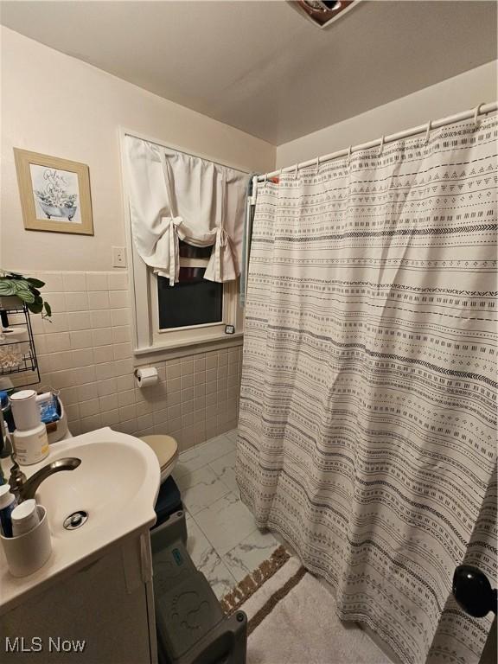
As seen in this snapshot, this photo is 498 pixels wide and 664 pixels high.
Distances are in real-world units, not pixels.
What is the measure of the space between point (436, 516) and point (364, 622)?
684 millimetres

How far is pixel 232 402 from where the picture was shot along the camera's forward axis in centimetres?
220

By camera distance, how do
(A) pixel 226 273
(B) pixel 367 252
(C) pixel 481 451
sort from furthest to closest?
1. (A) pixel 226 273
2. (B) pixel 367 252
3. (C) pixel 481 451

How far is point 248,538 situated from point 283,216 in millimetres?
1690

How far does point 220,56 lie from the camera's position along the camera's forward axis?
1.13 meters

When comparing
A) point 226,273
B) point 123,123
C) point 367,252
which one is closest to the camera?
point 367,252

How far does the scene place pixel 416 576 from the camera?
892 mm

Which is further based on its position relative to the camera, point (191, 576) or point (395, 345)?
point (191, 576)

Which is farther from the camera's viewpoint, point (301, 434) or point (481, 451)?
point (301, 434)

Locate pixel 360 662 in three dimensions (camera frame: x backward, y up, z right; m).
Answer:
(-1.00, -1.28, 0.43)

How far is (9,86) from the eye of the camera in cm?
106

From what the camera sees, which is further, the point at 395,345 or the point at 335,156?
the point at 335,156

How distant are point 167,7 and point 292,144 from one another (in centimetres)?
115

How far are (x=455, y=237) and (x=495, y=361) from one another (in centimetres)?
36

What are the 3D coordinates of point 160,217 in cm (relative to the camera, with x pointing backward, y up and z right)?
(-147, 65, -50)

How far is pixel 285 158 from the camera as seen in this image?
1933mm

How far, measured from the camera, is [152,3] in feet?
2.98

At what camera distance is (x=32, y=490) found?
70 cm

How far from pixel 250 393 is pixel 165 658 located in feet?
3.26

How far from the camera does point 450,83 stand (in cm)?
120

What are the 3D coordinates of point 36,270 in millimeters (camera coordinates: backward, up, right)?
(-1227, 292, -1001)

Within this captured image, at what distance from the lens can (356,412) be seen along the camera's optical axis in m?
1.00

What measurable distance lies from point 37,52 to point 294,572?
261cm
